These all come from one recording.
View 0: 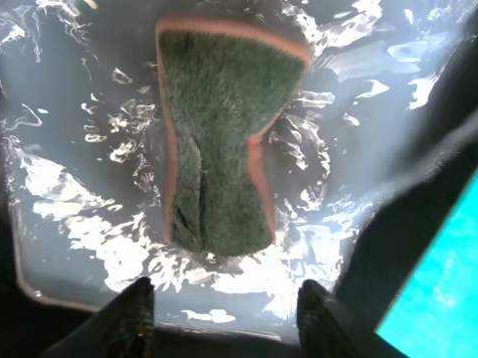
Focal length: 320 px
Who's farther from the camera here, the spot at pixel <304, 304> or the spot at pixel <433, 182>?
The spot at pixel <433, 182>.

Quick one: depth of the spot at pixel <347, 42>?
12.3 centimeters.

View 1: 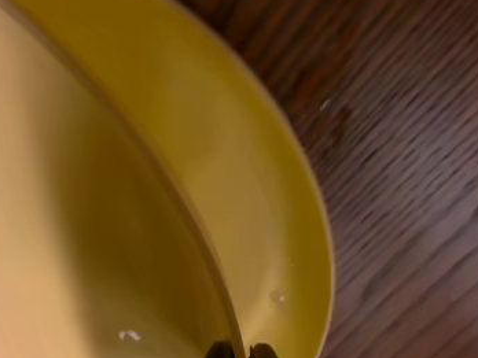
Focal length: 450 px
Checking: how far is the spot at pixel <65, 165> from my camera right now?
11.0 centimeters.

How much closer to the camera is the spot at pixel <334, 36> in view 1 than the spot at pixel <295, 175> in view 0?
3.4 centimeters.

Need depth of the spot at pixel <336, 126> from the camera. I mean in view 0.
13.8 centimeters.

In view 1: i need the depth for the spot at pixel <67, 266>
11.6 centimeters.

